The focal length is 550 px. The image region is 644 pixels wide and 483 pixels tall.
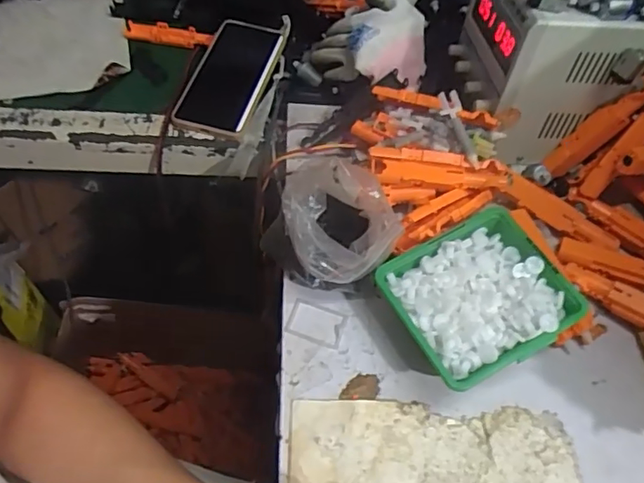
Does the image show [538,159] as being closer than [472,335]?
No

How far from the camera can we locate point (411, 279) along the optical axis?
41.6 centimetres

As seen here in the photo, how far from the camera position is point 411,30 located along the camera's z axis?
0.539 meters

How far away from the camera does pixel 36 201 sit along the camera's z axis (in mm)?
884

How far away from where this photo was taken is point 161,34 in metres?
0.646

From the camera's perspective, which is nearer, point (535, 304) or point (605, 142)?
point (535, 304)

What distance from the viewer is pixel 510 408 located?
414 mm

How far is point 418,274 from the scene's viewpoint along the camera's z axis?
1.371ft

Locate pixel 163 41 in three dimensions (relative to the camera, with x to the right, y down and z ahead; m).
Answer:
(-0.187, -0.236, 0.646)

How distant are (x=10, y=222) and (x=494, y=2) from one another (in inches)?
31.19

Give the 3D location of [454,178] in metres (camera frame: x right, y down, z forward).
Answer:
(0.114, -0.054, 0.470)

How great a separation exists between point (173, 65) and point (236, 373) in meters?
0.588

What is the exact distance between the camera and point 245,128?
559 mm

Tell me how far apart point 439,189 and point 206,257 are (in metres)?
0.677

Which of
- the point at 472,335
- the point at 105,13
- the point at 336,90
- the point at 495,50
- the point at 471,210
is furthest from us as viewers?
the point at 105,13

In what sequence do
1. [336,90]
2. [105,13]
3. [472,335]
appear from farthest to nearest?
1. [105,13]
2. [336,90]
3. [472,335]

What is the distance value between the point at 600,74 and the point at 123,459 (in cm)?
47.2

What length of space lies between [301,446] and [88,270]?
33.72 inches

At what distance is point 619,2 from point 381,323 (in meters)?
0.309

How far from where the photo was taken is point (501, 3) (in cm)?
48.1

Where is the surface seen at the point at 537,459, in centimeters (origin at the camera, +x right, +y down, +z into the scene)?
(15.6, 15.8, 39.6)

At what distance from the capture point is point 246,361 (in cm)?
99.0

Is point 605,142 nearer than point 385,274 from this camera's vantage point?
No
